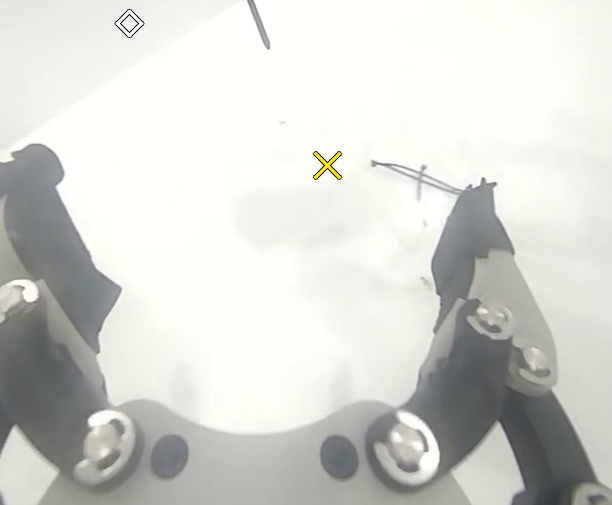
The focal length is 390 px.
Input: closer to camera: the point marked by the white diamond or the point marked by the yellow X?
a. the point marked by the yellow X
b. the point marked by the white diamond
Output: a
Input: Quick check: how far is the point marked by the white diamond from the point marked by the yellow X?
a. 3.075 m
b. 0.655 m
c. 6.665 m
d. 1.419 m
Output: d
